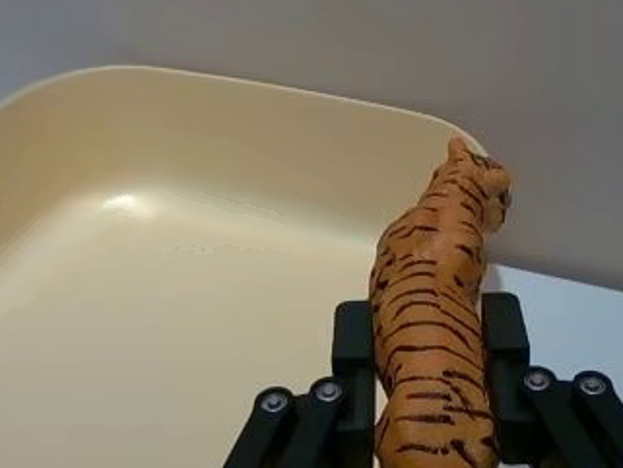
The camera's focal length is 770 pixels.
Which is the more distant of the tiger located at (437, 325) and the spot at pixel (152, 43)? the spot at pixel (152, 43)
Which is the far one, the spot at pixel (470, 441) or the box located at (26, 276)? the box located at (26, 276)
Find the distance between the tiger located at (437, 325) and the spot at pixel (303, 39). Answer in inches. roughly 9.7 inches
